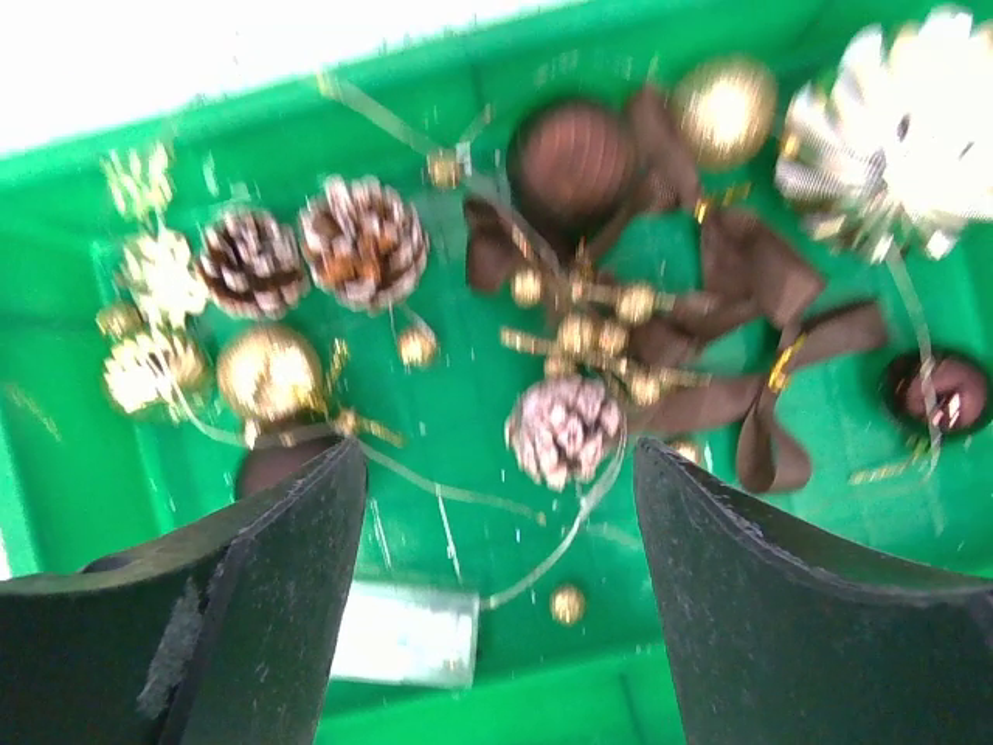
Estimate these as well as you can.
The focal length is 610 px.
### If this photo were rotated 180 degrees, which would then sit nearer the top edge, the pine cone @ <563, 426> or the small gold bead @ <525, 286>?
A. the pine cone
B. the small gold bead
A

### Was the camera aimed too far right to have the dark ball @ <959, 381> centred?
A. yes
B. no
B

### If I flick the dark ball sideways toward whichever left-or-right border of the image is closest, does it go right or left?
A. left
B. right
B

